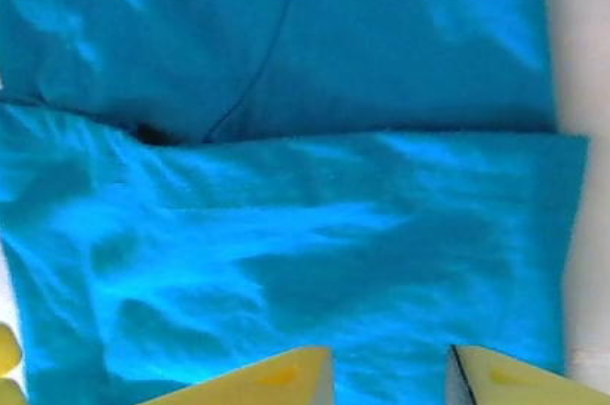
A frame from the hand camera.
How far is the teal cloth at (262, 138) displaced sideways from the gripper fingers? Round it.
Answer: About 4 centimeters to the left, I think.
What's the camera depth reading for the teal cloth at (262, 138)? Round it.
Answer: Somewhere near 19 centimeters.
